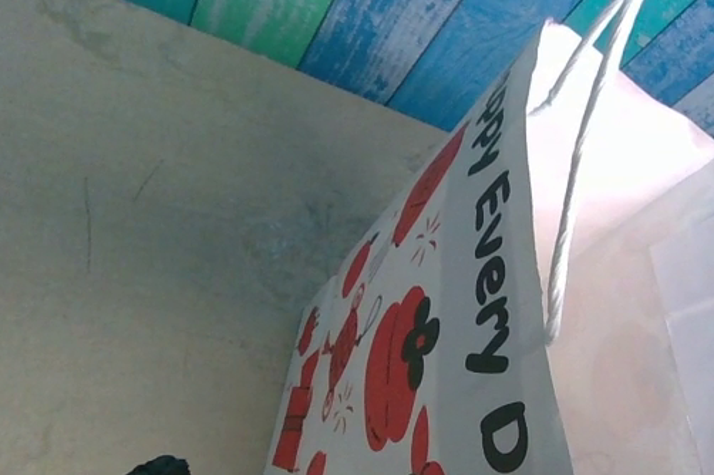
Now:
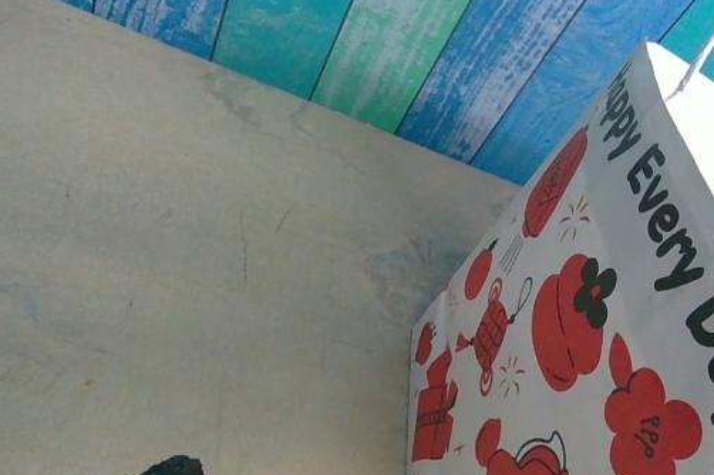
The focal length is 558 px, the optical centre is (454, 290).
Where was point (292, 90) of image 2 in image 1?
[164, 10]
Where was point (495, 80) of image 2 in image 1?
[414, 10]
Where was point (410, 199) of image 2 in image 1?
[309, 152]
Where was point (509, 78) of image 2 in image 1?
[431, 9]
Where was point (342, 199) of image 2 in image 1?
[222, 156]
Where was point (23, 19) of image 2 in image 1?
out of view
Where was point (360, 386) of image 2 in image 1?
[230, 387]
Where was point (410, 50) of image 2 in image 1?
out of view
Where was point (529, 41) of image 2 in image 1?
out of view
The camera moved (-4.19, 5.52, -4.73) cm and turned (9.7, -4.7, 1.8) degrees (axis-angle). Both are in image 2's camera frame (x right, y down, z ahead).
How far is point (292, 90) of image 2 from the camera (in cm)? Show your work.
Match in image 1: (164, 10)
Lens distortion: small
With the camera's turn undone = (164, 10) rotated by (-9.7, 4.7, -1.8) degrees = (230, 135)
Disparity in x = 230 - 292 = -62 px
Pixels from centre = 230 - 454 = -224 px
Depth = (focal length * move right - pixels from centre * move ahead) / disparity = (558 * (-4.19) - (-224) * (-4.73)) / (-62) = (-2338.02 - 1059.52) / (-62) = -3397.54 / (-62) = 54.8 cm
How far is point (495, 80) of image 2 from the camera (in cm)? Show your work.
Match in image 1: (414, 10)
Lens distortion: small
With the camera's turn undone = (414, 10) rotated by (-9.7, 4.7, -1.8) degrees = (454, 121)
Disparity in x = 454 - 495 = -41 px
Pixels from centre = 454 - 454 = 0 px
Depth = (focal length * move right - pixels from centre * move ahead) / disparity = (558 * (-4.19) - 0 * (-4.73)) / (-41) = (-2338.02 - 0) / (-41) = -2338.02 / (-41) = 57.0 cm
